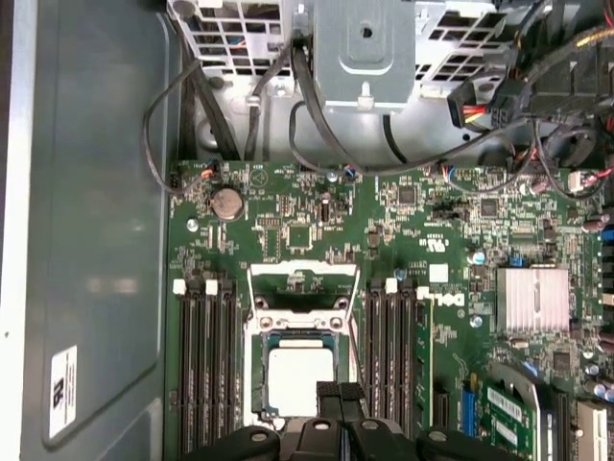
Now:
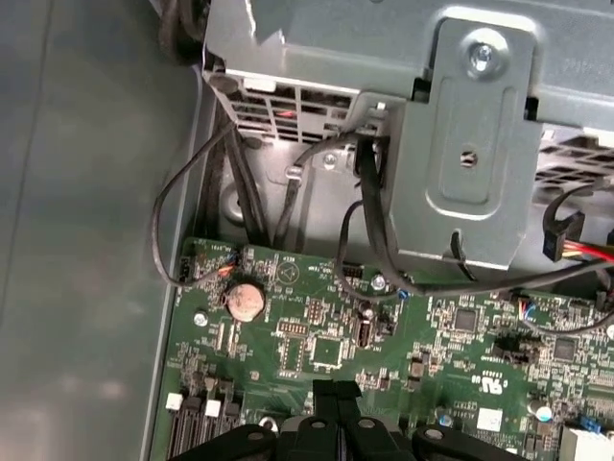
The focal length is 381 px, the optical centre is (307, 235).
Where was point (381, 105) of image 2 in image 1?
[301, 7]
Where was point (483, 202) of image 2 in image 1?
[380, 60]
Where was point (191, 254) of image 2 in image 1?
[178, 172]
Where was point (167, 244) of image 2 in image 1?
[157, 161]
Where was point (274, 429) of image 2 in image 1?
[265, 306]
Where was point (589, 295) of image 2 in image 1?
[501, 163]
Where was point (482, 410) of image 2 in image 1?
[431, 266]
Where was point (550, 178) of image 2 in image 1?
[455, 72]
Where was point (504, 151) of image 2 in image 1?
[390, 23]
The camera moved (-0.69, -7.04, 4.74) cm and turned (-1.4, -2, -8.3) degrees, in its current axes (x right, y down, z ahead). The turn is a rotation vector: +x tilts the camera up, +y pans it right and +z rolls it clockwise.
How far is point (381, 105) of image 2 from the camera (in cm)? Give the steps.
Same point in image 1: (301, 7)
Lens distortion: small
Without the rotation = (301, 7) rotated by (1.4, 2, 8.3) degrees = (348, -4)
Parallax in y = -4 - 105 = -109 px
Pixels from centre = -4 - 235 = -239 px
Depth = (focal length * move down - pixels from centre * move ahead) / parallax = (381 * (-7.04) - (-239) * 4.74) / (-109) = (-2682.24 - (-1132.86)) / (-109) = -1549.38 / (-109) = 14.2 cm
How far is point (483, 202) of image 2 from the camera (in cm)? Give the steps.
Same point in image 1: (380, 60)
Lens distortion: small
Without the rotation = (380, 60) rotated by (1.4, 2, 8.3) degrees = (421, 61)
Parallax in y = 61 - 202 = -141 px
Pixels from centre = 61 - 235 = -174 px
Depth = (focal length * move down - pixels from centre * move ahead) / parallax = (381 * (-7.04) - (-174) * 4.74) / (-141) = (-2682.24 - (-824.76)) / (-141) = -1857.48 / (-141) = 13.2 cm
